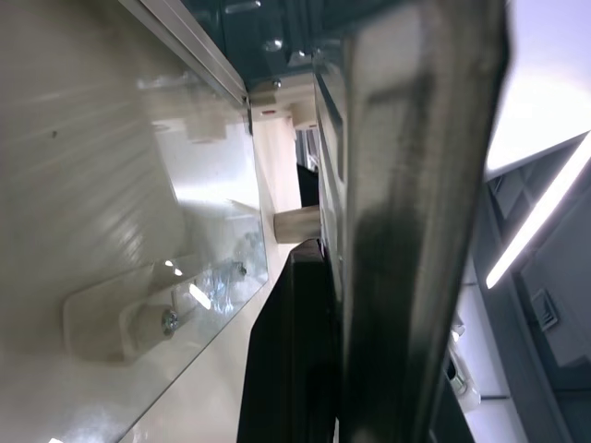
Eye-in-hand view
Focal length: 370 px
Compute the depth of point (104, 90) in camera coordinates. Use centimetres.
It's roughly 14 cm from the lens.
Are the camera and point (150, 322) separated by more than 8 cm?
Yep.
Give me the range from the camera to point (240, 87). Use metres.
About 0.29 m.
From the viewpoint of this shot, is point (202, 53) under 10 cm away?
Nope.
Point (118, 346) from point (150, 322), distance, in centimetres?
It's about 2 cm.
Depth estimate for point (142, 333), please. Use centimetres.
15 cm, roughly.
